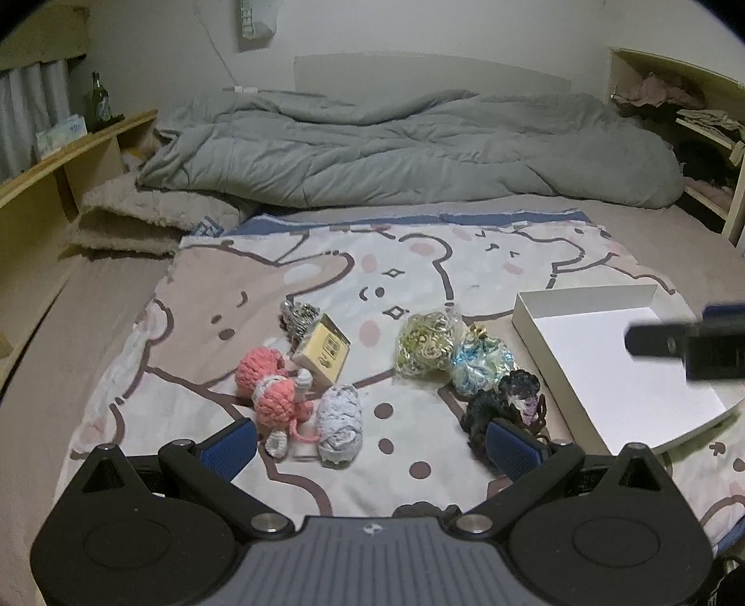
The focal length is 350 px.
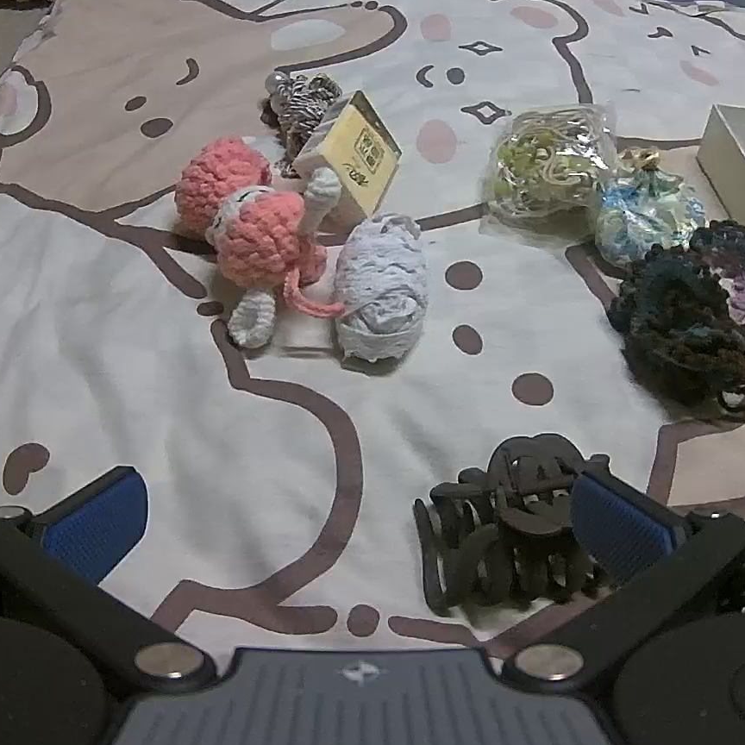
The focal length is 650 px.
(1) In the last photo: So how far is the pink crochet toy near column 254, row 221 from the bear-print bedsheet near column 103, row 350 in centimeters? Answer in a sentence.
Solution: The distance separating the pink crochet toy near column 254, row 221 and the bear-print bedsheet near column 103, row 350 is roughly 10.6 cm.
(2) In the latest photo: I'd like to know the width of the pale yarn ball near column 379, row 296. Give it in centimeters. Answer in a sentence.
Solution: Measured across, the pale yarn ball near column 379, row 296 comes to 4.8 cm.
